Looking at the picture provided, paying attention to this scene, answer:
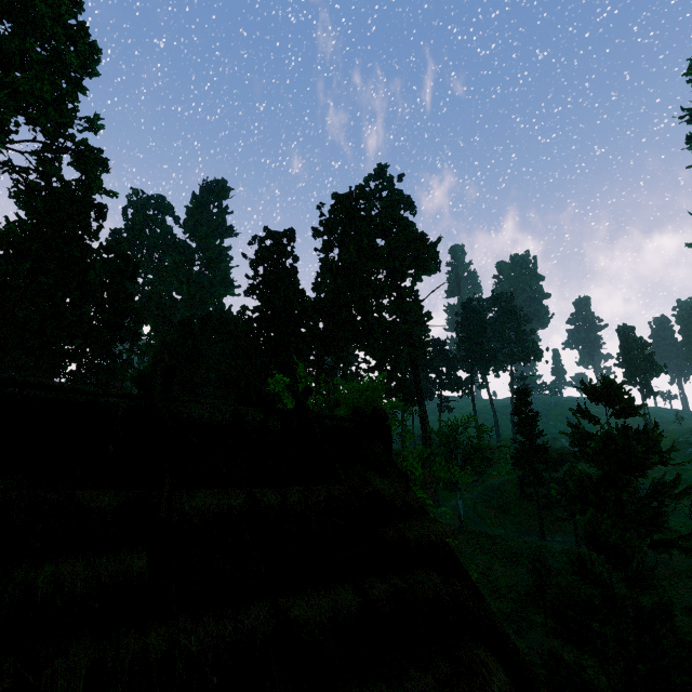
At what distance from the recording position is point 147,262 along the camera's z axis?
69.4 metres

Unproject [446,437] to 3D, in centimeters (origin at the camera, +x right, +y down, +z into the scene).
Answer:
(918, 838, 3175)

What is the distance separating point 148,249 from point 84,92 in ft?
132

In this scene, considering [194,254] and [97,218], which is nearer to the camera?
[97,218]

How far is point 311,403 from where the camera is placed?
452 inches

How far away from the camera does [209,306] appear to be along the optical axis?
69.7m

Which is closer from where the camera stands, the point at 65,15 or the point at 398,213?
the point at 65,15

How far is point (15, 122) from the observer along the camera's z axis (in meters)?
27.8

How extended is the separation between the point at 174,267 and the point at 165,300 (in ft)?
21.9

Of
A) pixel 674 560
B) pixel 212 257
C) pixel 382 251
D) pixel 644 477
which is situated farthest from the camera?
pixel 212 257

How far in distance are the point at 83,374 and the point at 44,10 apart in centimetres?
3347

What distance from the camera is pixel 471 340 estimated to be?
233 feet

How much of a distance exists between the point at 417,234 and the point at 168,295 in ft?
173

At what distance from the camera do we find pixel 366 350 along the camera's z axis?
41.5 m

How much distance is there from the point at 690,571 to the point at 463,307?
5417 cm

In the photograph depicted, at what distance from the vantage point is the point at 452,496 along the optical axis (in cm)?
5162

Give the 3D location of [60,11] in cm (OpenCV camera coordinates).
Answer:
(-2596, -3038, 3141)

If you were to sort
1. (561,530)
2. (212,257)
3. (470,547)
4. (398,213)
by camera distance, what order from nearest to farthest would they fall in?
(470,547)
(561,530)
(398,213)
(212,257)

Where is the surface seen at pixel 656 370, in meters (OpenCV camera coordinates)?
(62.55, 4.90, 69.62)

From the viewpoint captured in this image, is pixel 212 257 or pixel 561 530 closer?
pixel 561 530

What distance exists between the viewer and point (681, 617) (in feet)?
67.3

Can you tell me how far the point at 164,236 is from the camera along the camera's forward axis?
69.9m

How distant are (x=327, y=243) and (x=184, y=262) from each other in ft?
131
